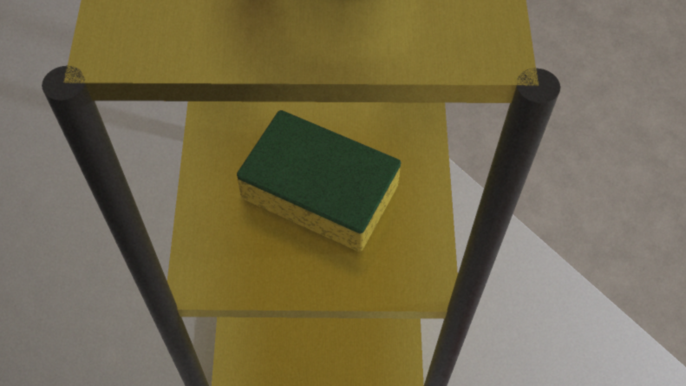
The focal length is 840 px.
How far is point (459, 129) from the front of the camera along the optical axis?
218.2cm

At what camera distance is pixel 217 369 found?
910mm

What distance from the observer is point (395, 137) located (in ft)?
2.389

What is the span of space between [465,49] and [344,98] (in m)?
0.064

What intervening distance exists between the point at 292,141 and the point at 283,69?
0.272m

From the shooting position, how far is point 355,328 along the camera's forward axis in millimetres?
936

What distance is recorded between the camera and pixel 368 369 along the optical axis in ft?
2.993

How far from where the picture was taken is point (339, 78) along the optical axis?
406mm

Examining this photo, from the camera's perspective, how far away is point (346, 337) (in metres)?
0.930

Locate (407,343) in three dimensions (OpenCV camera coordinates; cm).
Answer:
(7.1, 16.6, 92.8)

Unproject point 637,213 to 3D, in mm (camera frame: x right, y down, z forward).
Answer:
(713, 51, 2061)

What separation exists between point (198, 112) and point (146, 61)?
0.330m

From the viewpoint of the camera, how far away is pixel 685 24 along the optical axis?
7.779 feet

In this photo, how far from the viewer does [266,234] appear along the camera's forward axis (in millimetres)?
679

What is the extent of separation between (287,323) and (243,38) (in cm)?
56.5

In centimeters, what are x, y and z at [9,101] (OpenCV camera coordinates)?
(-44.1, -12.0, 110.6)
